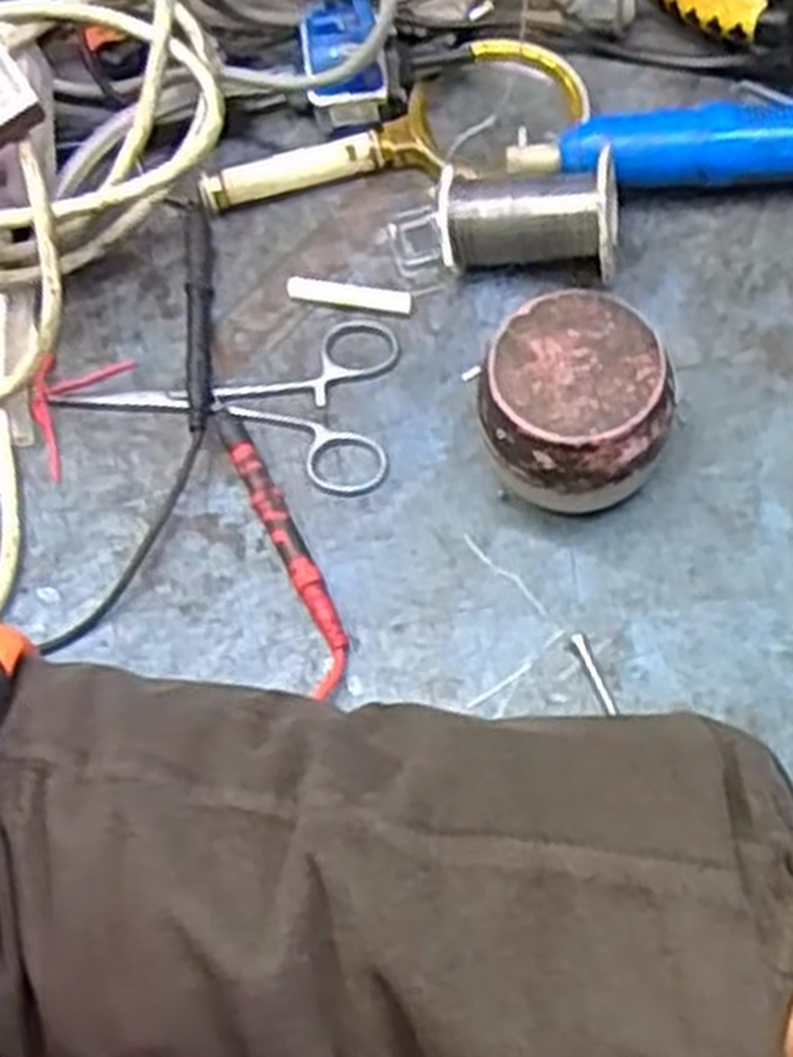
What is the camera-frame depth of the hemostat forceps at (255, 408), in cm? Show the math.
Edges: (52, 401), (366, 433)
Real span across the view ≈ 11.5 cm
Apparent span = √((366 − 52)² + (433 − 401)²) = 316 px
Focal length ≈ 1200 px
Distance = focal length × real span / apparent span = 1200 × 11.5 / 316 = 43.7 cm
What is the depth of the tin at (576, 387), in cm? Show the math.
Edges: (576, 287), (576, 517)
Real span across the view ≈ 7.6 cm
Apparent span = 517 − 287 = 230 px
Distance = focal length × real span / apparent span = 1200 × 7.6 / 230 = 39.7 cm
